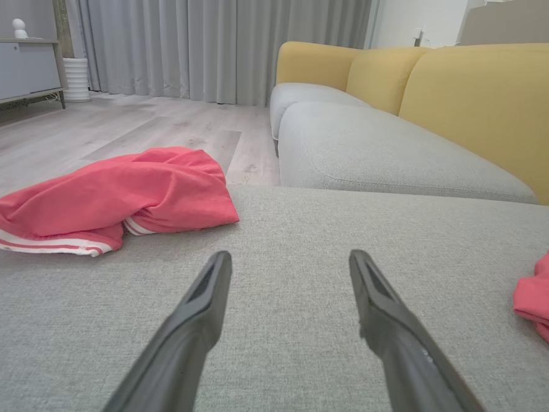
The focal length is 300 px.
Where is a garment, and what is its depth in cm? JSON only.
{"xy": [155, 190], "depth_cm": 25.6}
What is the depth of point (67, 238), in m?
0.244
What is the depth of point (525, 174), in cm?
77.9
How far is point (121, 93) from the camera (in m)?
3.307
